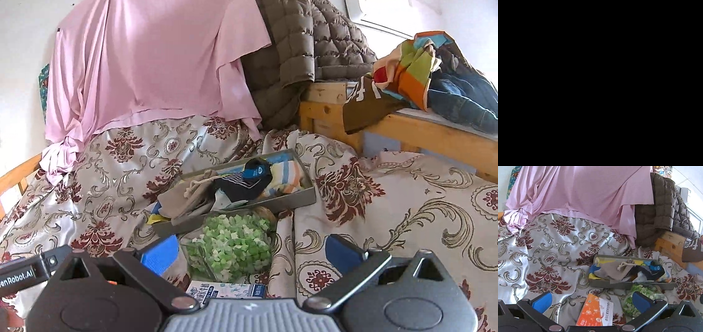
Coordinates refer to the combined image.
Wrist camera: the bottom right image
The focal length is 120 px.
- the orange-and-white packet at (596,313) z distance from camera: 26 cm.
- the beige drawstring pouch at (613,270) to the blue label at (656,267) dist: 18 cm.
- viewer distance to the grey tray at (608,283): 43 cm.
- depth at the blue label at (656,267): 45 cm.
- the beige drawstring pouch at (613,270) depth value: 43 cm.
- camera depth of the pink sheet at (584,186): 100 cm.
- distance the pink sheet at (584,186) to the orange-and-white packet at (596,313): 104 cm.
